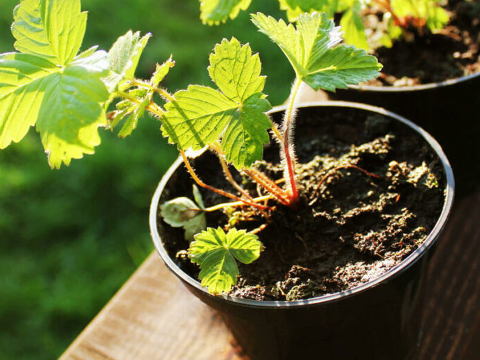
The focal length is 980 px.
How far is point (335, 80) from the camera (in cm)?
35.1
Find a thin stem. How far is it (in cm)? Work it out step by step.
Location: (288, 142)
Edges: (288, 204), (298, 77)
Apparent size = √((298 − 288)² + (204 − 77)²) = 127 px
Actual size ≈ 4.9 cm
Distance from the camera = focal length × actual size ÷ apparent size = 980 × 4.9 ÷ 127 = 37.8 cm
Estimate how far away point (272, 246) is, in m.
0.378
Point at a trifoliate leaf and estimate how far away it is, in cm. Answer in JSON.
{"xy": [42, 79], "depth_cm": 33.6}
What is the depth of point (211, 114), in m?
0.353
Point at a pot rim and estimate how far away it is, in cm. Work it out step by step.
Location: (329, 296)
Edges: (165, 264), (453, 186)
Apparent size = √((453 − 165)² + (264 − 186)²) = 298 px
Actual size ≈ 10.6 cm
Distance from the camera = focal length × actual size ÷ apparent size = 980 × 10.6 ÷ 298 = 34.9 cm
